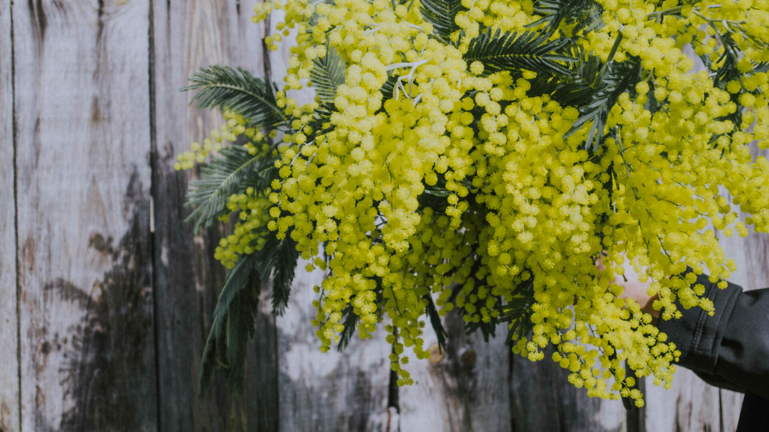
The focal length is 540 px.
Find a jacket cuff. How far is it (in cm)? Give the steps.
Pixel: (701, 327)
Edge pixels: (683, 367), (728, 283)
Apparent span = √((728 - 683)² + (367 - 283)²) = 95 px
True span ≈ 9.9 cm
Distance from the camera = focal length · true span / apparent span = 540 · 9.9 / 95 = 56.3 cm
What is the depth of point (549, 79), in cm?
47.0
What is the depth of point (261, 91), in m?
0.644
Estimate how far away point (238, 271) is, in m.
0.667
